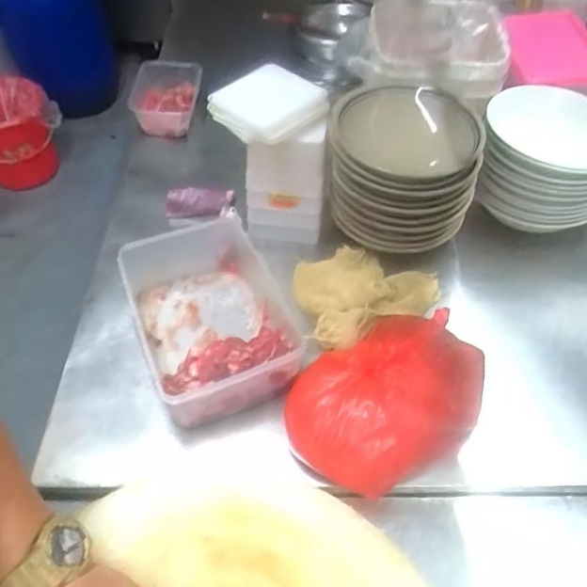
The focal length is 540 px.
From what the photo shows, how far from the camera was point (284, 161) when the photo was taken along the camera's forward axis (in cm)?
73.2

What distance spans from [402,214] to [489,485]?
0.340 metres

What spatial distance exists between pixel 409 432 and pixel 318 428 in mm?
94

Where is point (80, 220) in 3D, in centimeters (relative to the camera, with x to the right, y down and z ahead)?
(-79.3, -27.1, 201.3)

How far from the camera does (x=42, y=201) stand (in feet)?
6.652

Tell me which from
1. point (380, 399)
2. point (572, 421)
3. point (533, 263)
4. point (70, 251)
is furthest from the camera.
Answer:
point (70, 251)

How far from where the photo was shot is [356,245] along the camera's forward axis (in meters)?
0.783

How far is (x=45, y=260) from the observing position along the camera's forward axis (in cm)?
201.6

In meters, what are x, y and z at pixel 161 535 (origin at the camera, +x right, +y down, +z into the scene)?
(-0.122, 0.224, 0.500)

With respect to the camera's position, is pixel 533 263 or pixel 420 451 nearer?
pixel 420 451

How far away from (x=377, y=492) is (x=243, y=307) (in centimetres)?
30.3

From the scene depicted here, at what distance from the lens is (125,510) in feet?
1.668

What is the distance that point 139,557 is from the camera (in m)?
0.488

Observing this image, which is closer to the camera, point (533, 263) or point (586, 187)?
point (586, 187)

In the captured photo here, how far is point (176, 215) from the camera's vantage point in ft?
2.801

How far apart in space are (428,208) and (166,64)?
64.5 centimetres

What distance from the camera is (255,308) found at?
29.00 inches

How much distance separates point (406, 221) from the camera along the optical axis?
27.96 inches

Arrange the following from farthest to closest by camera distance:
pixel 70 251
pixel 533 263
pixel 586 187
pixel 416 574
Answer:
1. pixel 70 251
2. pixel 533 263
3. pixel 586 187
4. pixel 416 574

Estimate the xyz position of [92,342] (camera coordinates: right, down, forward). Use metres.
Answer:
(-0.262, 0.064, 0.705)

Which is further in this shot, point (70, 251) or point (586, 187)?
point (70, 251)

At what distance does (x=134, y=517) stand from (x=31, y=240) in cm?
177.0

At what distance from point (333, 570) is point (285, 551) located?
46 mm
